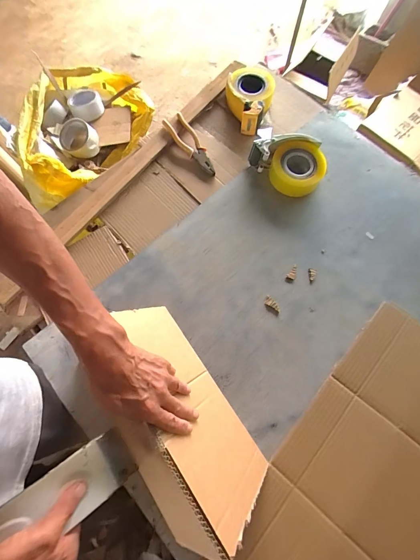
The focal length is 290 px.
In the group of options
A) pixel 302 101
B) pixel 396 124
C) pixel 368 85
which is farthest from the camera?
pixel 368 85

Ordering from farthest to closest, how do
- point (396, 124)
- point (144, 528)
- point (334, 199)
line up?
1. point (396, 124)
2. point (144, 528)
3. point (334, 199)

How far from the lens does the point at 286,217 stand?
0.67m

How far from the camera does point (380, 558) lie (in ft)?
1.49

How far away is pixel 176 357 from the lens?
50.4 centimetres

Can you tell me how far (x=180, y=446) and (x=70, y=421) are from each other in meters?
0.25

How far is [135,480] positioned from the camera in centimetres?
50.3

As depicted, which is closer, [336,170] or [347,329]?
[347,329]

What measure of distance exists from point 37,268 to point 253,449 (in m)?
0.45

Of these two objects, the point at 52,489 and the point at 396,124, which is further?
the point at 396,124

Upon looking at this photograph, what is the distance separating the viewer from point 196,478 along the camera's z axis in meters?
0.38

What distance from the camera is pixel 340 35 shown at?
1.60m

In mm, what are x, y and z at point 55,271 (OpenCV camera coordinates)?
(-169, -9, 318)

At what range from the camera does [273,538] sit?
48.0 cm

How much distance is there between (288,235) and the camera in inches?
25.73

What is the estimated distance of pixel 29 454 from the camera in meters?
0.43

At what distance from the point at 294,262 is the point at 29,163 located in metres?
0.70

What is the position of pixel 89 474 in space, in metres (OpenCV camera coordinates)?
(-0.148, 0.240, 0.357)

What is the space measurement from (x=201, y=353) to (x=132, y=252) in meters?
0.27

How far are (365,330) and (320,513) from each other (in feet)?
1.09

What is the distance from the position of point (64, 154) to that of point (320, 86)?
119.5 centimetres

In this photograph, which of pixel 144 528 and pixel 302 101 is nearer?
pixel 302 101

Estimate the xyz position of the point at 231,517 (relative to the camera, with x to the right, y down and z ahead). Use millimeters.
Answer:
(28, 307, 375)
